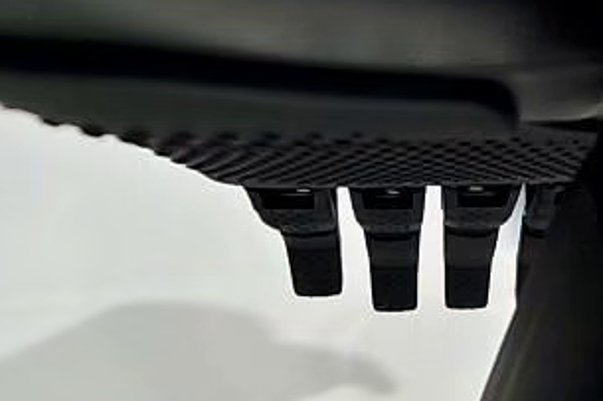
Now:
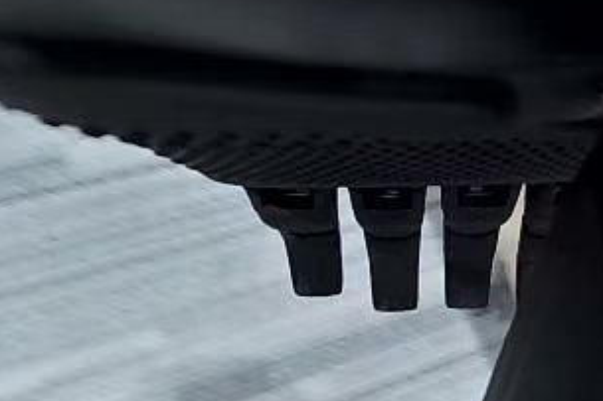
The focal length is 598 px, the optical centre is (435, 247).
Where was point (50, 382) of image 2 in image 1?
out of view
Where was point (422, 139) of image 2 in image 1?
on the gripper
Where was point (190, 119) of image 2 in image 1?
on the gripper
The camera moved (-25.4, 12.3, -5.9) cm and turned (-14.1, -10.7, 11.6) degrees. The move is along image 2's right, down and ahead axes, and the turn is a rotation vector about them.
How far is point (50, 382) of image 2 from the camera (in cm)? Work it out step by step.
In image 1: out of view, so can't triangulate
Depth ≈ 59.9 cm
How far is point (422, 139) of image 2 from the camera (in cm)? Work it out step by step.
In image 1: it moves with the camera, so can't triangulate
Depth ≈ 7.1 cm
